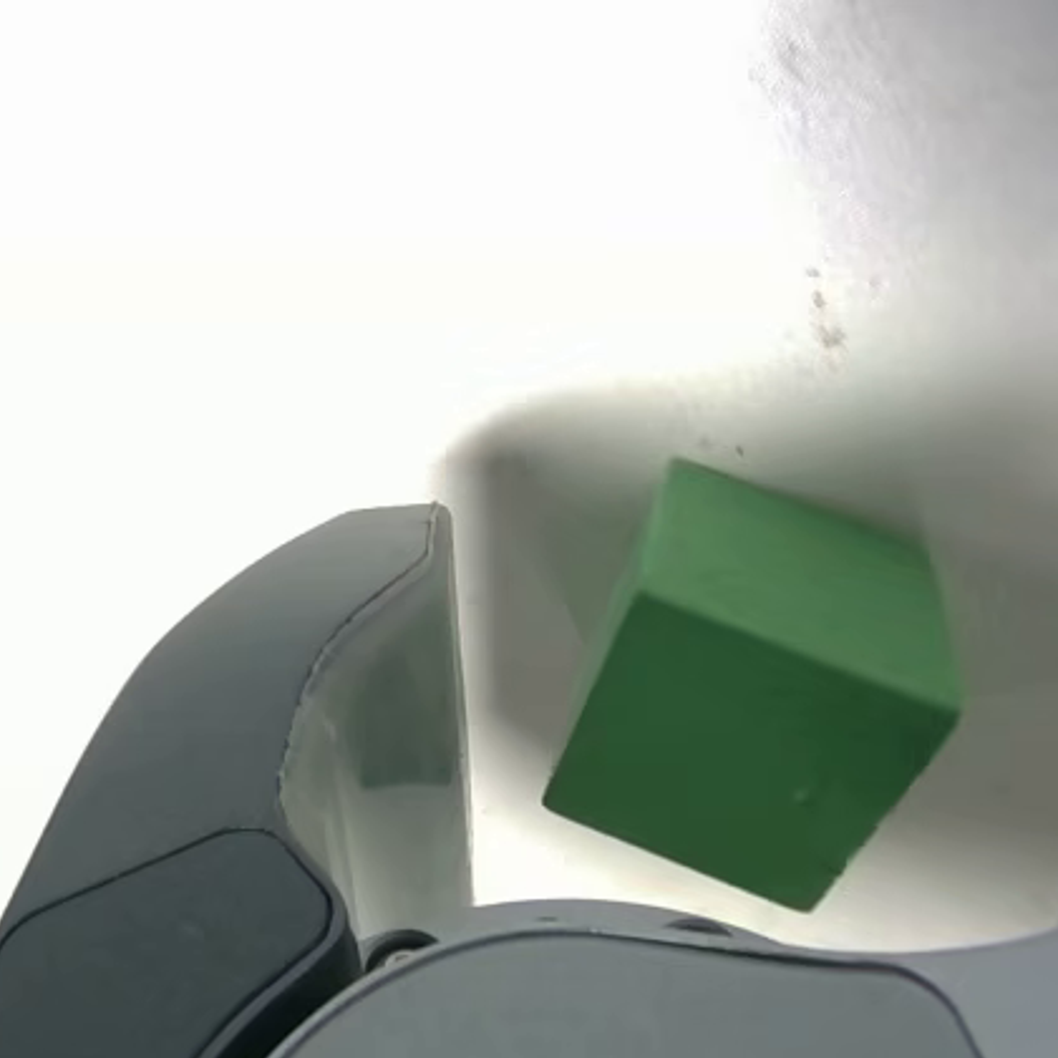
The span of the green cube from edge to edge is 1.6 inches.
